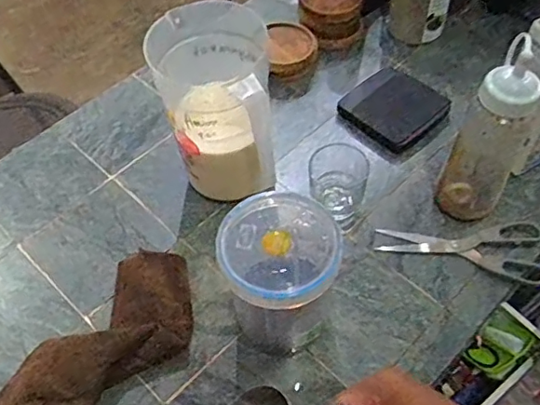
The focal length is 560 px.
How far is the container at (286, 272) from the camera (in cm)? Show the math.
Opposite edges: (277, 190), (277, 352)
Actual size ≈ 16.7 cm
Apparent size = 352 − 190 = 162 px
Depth = focal length × actual size ÷ apparent size = 560 × 16.7 ÷ 162 = 57.7 cm
